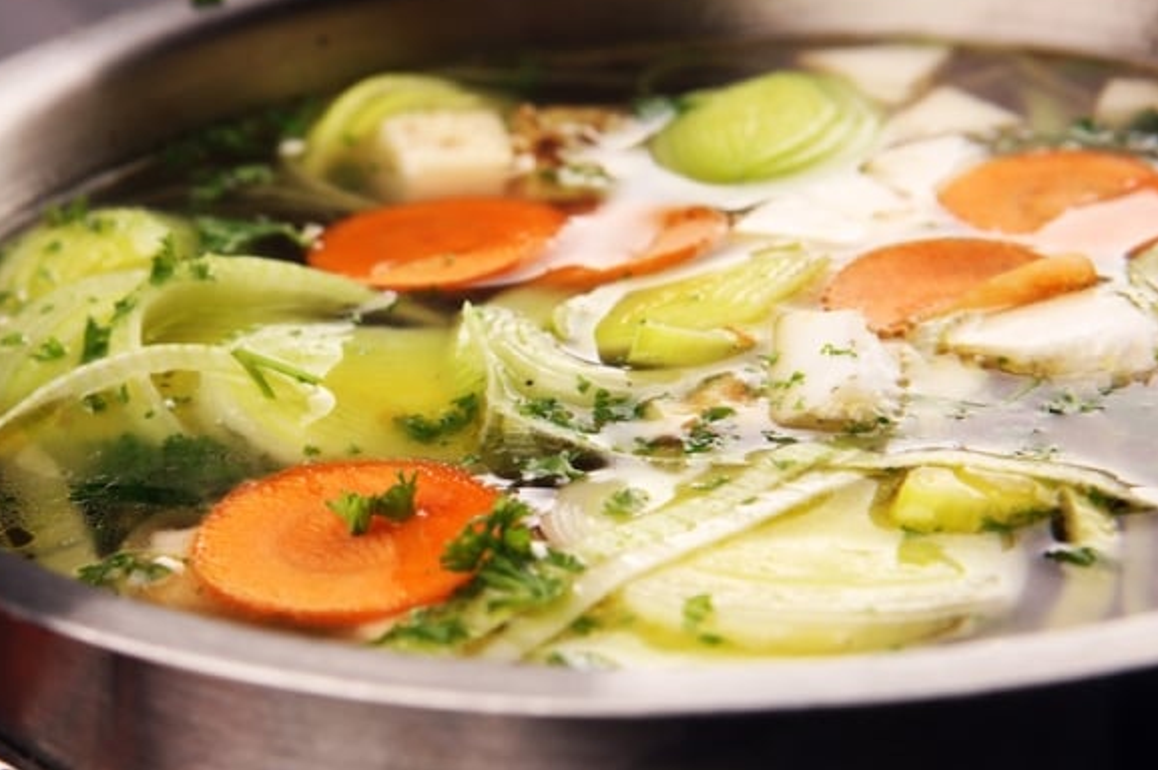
> how far apart the carrot slice at pixel <326, 552> and the floating vegetable at pixel <825, 584>
2 in
> For this image, determine the depth of the floating vegetable at pixel <825, 584>.
12 in
> closest to cam between the spot at pixel <785, 125> and the carrot slice at pixel <326, 552>?
the carrot slice at pixel <326, 552>
> The chopped parsley at pixel <510, 558> is how far from the camera?
12 in
> Quick one: depth of the spot at pixel <179, 53>?
16 in
> I want to know how far the spot at pixel <287, 442> is from the camera.
13 in
> Along the viewing direction, how far away is the spot at pixel <940, 746>?
10 in
